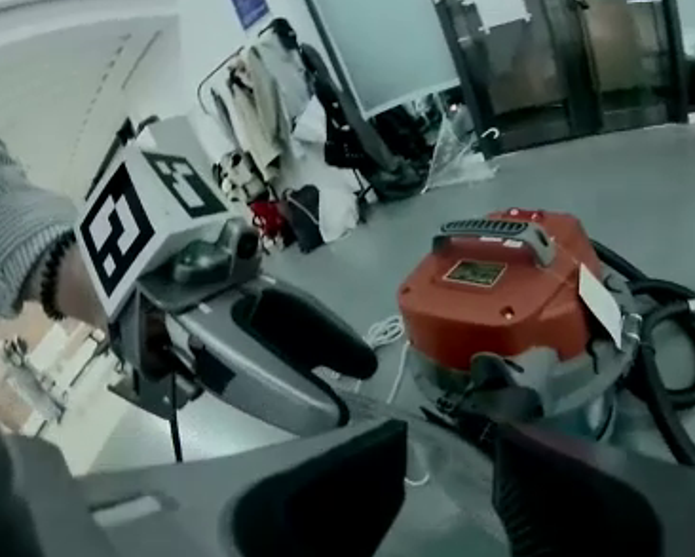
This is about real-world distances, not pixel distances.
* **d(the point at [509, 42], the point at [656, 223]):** 172.4 cm
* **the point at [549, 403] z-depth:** 20.7 cm
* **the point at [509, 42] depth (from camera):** 147.3 cm
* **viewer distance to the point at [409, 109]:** 242.6 cm
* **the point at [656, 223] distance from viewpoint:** 63.1 cm
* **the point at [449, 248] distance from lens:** 32.4 cm
